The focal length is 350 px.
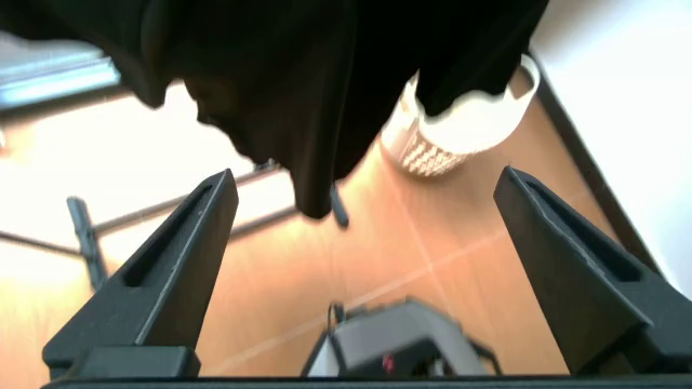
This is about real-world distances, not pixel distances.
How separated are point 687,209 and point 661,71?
461mm

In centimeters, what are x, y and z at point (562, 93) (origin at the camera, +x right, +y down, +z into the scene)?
(87.7, -41.0, 139.2)

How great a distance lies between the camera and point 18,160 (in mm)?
1074

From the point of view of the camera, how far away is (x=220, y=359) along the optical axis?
102.1cm

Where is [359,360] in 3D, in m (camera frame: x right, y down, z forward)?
(0.039, 0.412, 0.873)

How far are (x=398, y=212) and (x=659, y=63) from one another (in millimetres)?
931

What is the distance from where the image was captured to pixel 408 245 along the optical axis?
4.025ft

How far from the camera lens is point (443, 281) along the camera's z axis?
121.4cm

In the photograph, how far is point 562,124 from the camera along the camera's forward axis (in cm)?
144.6

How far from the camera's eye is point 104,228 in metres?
1.050

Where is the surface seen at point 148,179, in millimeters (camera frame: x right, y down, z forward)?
(-631, -51, 1126)

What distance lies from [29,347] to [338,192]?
0.985m

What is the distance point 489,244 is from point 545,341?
1.247 feet

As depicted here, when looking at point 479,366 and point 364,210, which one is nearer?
point 479,366

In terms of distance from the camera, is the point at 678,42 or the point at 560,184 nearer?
the point at 678,42

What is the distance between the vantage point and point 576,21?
4.092 feet

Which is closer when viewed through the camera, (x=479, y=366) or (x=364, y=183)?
(x=479, y=366)

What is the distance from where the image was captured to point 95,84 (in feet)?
3.689

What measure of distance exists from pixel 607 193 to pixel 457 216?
62.1 centimetres

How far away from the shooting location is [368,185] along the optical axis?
126.3 centimetres

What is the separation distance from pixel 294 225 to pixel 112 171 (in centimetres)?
60.6
